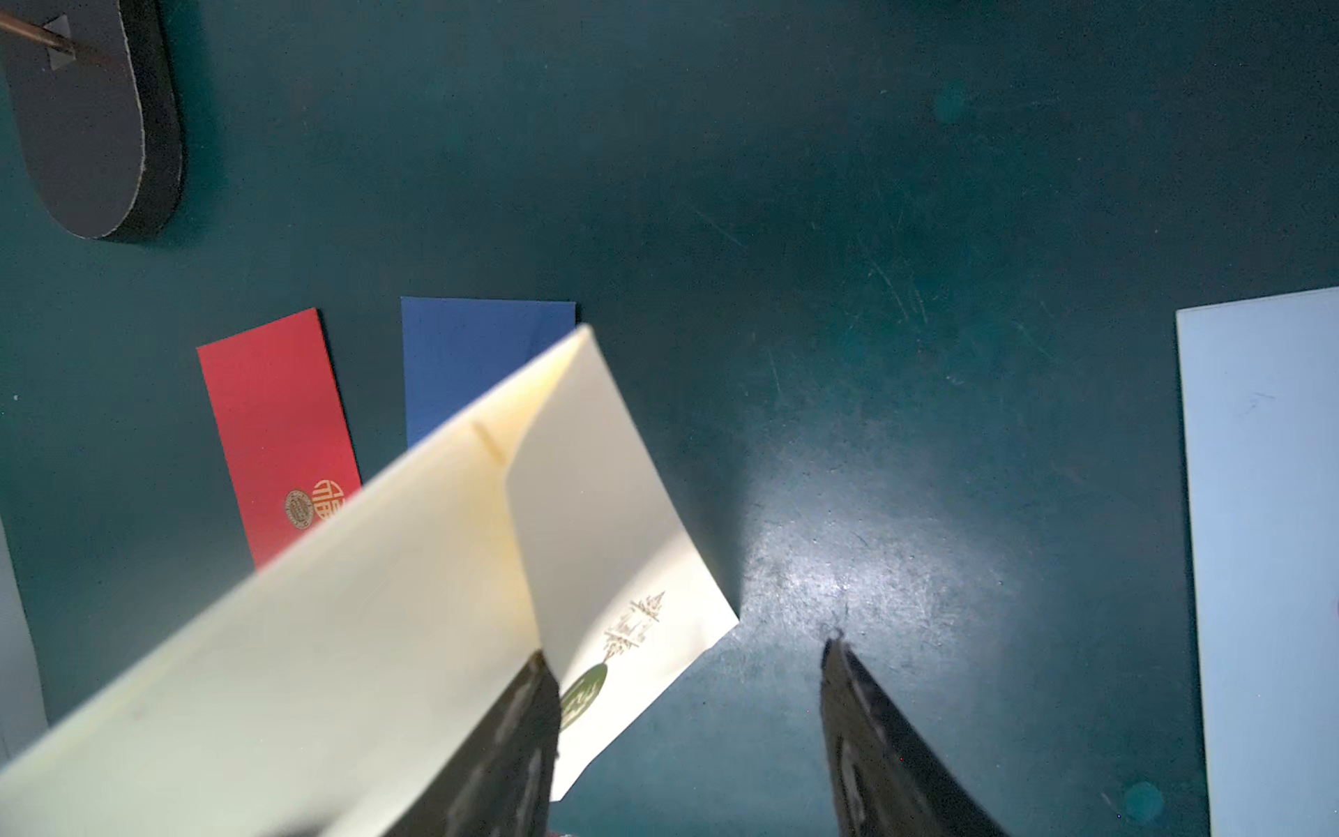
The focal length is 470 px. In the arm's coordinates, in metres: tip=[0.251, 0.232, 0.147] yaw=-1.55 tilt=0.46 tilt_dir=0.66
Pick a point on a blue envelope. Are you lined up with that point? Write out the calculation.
Blue envelope: at (478, 347)
Where the gripper would land: (763, 495)
Offset right in the picture ≈ -0.157 m
Offset up in the picture ≈ 0.066 m
Picture right, in the arm's axes = (cos(yaw), sin(yaw)) = (cos(-1.55), sin(-1.55)) = (0.021, -1.000)
Picture up, in the arm's axes = (-sin(yaw), cos(yaw)) = (1.000, 0.021)
Move = offset right × picture right + offset up × picture up = -0.157 × (0.021, -1.000) + 0.066 × (1.000, 0.021) = (0.063, 0.158) m
Goal = tip + move = (0.251, 0.232) + (0.063, 0.158) = (0.314, 0.390) m
Length of the move = √(0.063² + 0.158²) = 0.170 m
Lined up (within 0.02 m)? 0.170 ≥ 0.02, so no
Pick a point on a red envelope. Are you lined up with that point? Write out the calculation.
Red envelope: at (280, 429)
Where the gripper would land: (763, 495)
Offset right in the picture ≈ -0.314 m
Offset up in the picture ≈ 0.017 m
Picture right, in the arm's axes = (cos(yaw), sin(yaw)) = (cos(-1.55), sin(-1.55)) = (0.021, -1.000)
Picture up, in the arm's axes = (-sin(yaw), cos(yaw)) = (1.000, 0.021)
Move = offset right × picture right + offset up × picture up = -0.314 × (0.021, -1.000) + 0.017 × (1.000, 0.021) = (0.010, 0.314) m
Goal = tip + move = (0.251, 0.232) + (0.010, 0.314) = (0.261, 0.546) m
Length of the move = √(0.010² + 0.314²) = 0.314 m
Lined up (within 0.02 m)? 0.314 ≥ 0.02, so no
